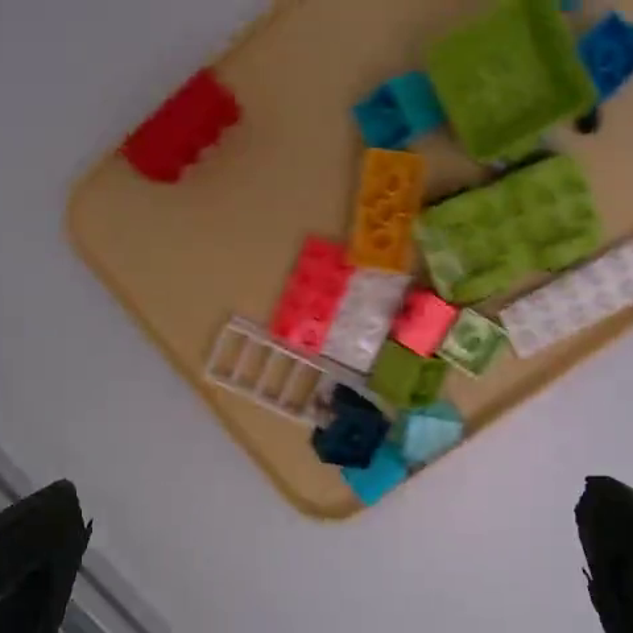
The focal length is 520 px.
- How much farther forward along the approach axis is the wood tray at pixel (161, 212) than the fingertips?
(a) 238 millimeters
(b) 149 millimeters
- (a)
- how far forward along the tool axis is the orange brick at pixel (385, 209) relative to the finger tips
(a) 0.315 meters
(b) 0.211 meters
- (b)
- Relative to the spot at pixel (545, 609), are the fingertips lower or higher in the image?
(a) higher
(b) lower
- (a)
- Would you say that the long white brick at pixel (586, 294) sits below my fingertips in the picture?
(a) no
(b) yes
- (a)
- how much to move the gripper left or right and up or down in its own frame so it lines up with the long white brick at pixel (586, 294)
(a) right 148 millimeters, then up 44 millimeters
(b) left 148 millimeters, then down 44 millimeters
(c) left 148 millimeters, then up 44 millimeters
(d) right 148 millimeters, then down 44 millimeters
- (d)
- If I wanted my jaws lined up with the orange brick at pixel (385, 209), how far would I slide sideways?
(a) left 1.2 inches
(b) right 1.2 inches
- (b)
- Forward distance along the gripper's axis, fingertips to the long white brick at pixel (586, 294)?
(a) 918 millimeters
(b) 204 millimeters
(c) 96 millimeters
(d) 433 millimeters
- (b)
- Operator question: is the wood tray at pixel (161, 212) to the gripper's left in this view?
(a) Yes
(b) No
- (a)
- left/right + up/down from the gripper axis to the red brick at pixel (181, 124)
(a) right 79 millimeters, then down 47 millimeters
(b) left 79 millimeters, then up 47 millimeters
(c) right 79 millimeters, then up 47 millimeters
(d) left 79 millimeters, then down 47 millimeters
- (b)
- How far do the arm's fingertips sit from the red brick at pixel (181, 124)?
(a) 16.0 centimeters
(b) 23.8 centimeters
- (b)
